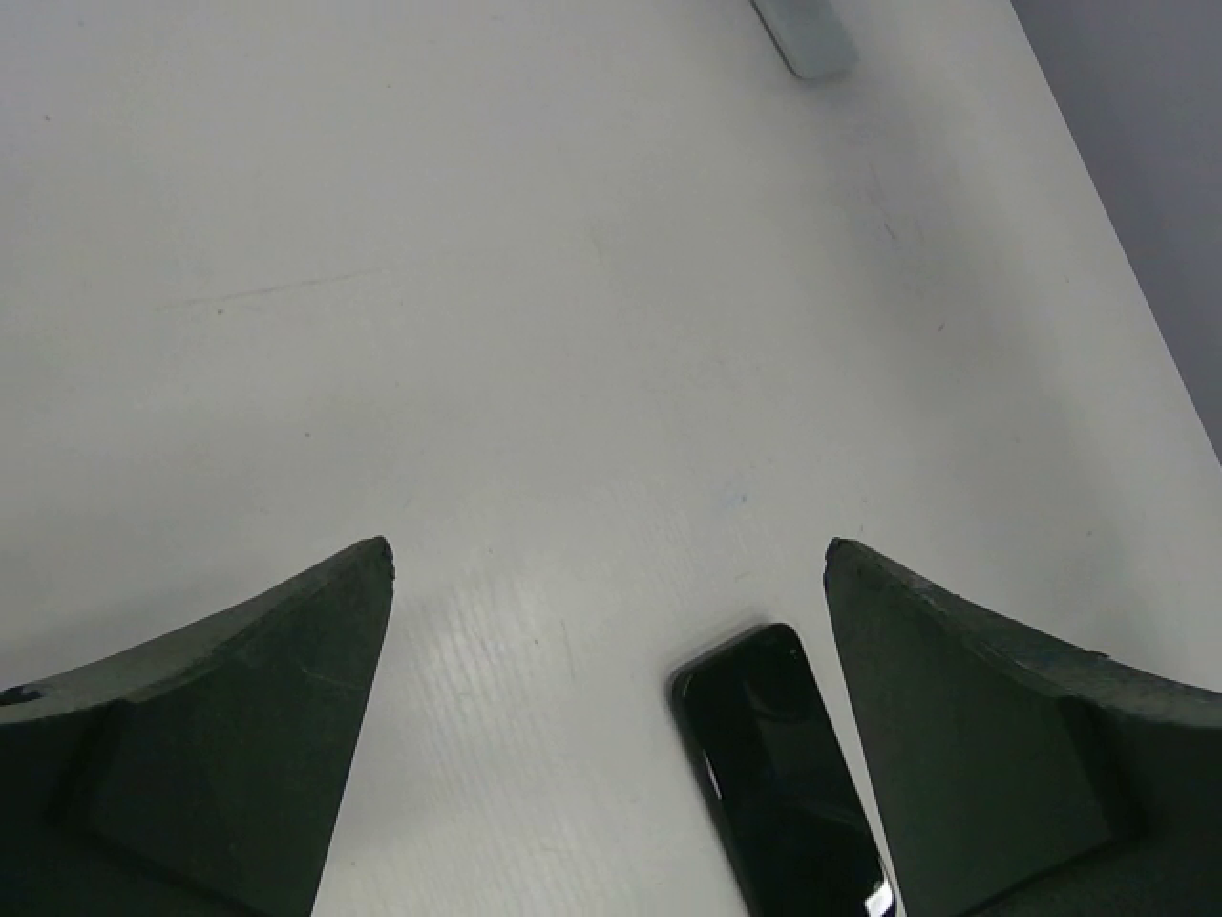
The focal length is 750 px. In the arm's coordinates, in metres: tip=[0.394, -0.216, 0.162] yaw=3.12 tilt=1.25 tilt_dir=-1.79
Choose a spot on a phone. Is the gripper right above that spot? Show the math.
Phone: at (757, 730)
Where the gripper would land: (415, 625)
Error right in the picture ~ 0.148 m
Error up in the picture ~ -0.038 m
Picture right, in the arm's axes = (cos(yaw), sin(yaw)) = (cos(3.12), sin(3.12)) = (-1.000, 0.022)
Picture up, in the arm's axes = (-sin(yaw), cos(yaw)) = (-0.022, -1.000)
Move = error right * picture right + error up * picture up = 0.148 * (-1.000, 0.022) + (-0.038) * (-0.022, -1.000) = (-0.147, 0.041) m
Goal = tip + move = (0.394, -0.216) + (-0.147, 0.041) = (0.247, -0.175) m
Length of the move = sqrt((-0.147)**2 + 0.041**2) = 0.153 m
Lined up (within 0.02 m)? 0.153 >= 0.02, so no
